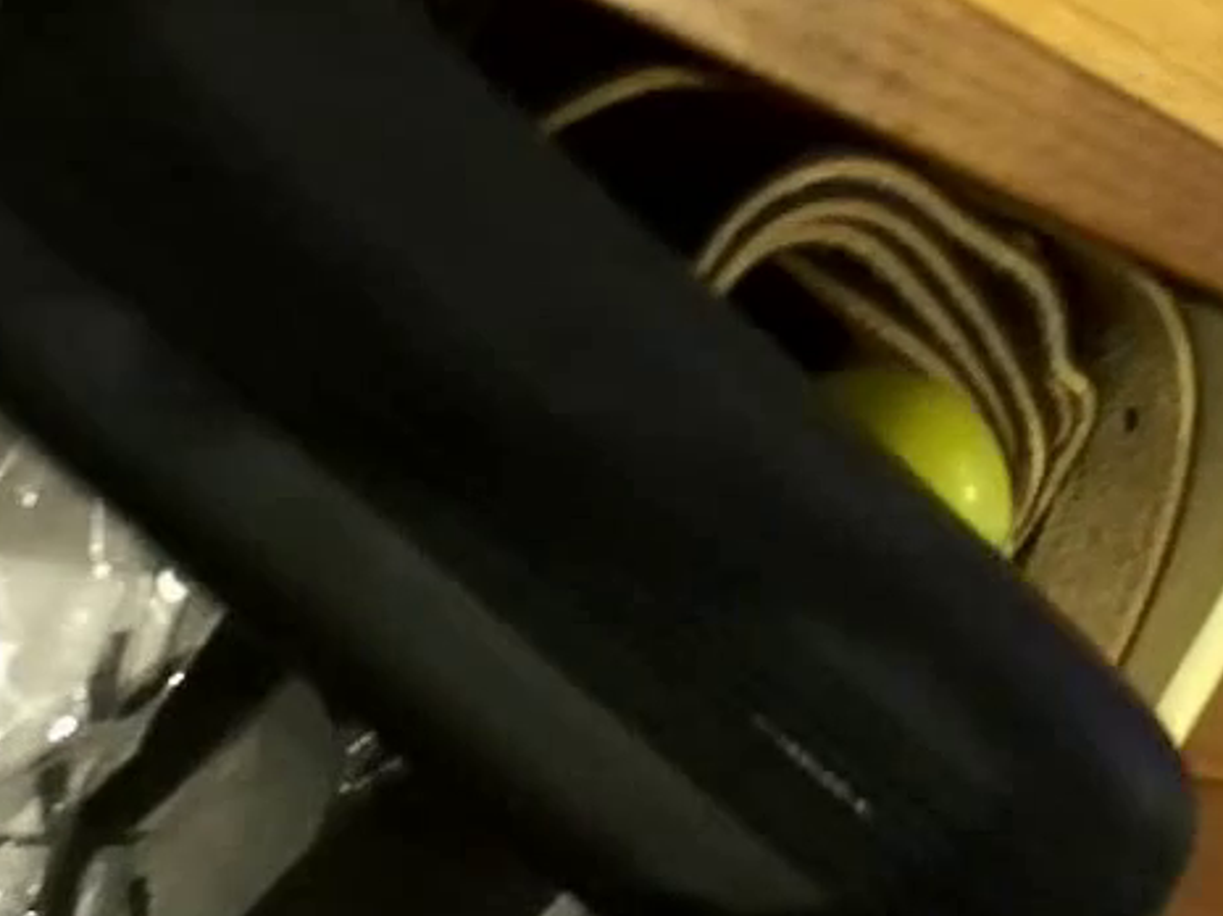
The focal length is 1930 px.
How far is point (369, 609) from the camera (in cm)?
14.2
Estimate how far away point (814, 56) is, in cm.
18.1
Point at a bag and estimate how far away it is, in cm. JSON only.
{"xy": [558, 467], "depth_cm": 14.0}
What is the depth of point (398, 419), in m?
0.138
